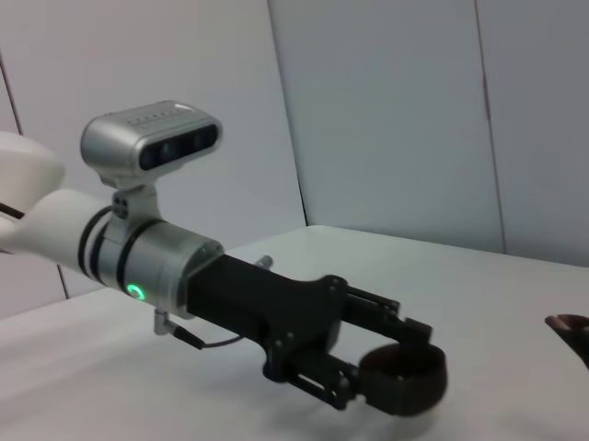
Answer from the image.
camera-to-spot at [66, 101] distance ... 74.0 cm.
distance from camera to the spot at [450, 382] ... 39.2 cm.
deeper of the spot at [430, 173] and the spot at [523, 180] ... The spot at [430, 173].
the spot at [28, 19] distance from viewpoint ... 70.6 cm.
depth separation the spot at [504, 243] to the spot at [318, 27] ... 15.1 cm.
